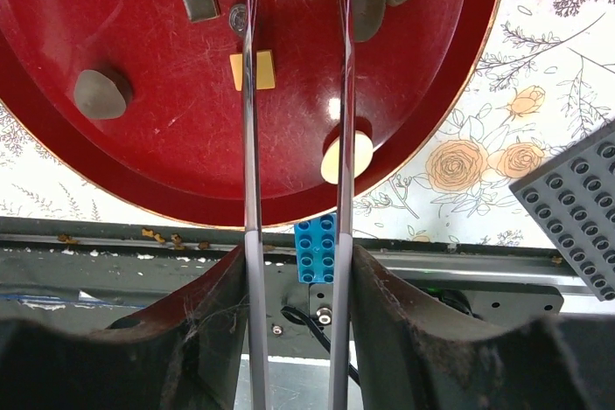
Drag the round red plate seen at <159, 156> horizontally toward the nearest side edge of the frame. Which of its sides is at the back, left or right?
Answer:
right
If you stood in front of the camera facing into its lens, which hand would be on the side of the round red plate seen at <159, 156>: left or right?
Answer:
right
